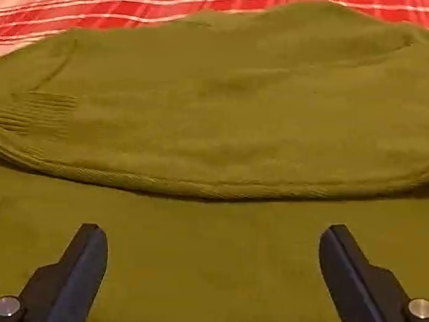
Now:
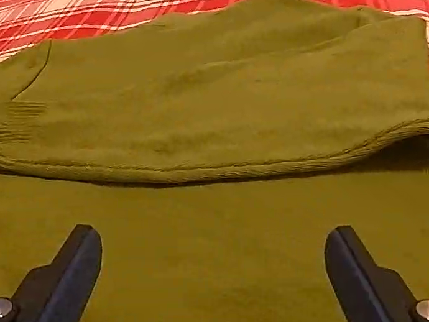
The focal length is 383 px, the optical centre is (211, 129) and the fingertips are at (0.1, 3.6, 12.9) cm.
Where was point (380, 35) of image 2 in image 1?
out of view
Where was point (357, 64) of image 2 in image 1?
[411, 85]
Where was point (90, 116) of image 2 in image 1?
[125, 116]
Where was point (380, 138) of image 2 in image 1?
out of view
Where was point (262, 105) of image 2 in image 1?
[314, 120]
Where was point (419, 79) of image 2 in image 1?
out of view
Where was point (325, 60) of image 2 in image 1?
[377, 77]
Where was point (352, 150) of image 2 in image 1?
[412, 176]
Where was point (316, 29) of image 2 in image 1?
[365, 42]
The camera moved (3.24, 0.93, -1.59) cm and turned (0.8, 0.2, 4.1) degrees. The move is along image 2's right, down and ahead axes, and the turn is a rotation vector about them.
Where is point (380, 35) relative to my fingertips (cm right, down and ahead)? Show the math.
Same point in image 1: out of view, so can't triangulate
Estimated depth: about 28.7 cm
Right of the camera: about 13.9 cm
Down from the camera: about -7.7 cm
Offset = (right, down, depth) - fingertips = (13.9, -7.7, 28.7) - (0.1, 3.6, 12.9) = (13.8, -11.3, 15.8) cm
If I closed now, would that point be between the fingertips? no
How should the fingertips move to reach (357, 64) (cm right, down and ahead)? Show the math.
Same point in image 1: (411, 85)
Lens distortion: too large to triangulate
Estimated depth: about 26.9 cm
Right of the camera: about 11.0 cm
Down from the camera: about -4.9 cm
Offset = (right, down, depth) - fingertips = (11.0, -4.9, 26.9) - (0.1, 3.6, 12.9) = (10.9, -8.5, 14.0) cm
If I closed now, would that point be between the fingertips? no
